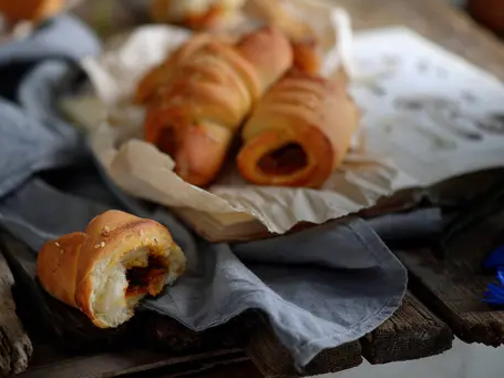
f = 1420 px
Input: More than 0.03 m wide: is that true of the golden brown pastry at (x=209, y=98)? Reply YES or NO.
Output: YES
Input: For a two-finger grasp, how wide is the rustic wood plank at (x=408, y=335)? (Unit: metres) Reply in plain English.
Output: I'd estimate 0.047 m.
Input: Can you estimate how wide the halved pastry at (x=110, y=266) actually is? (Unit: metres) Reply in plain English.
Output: Around 0.078 m, I'd say.
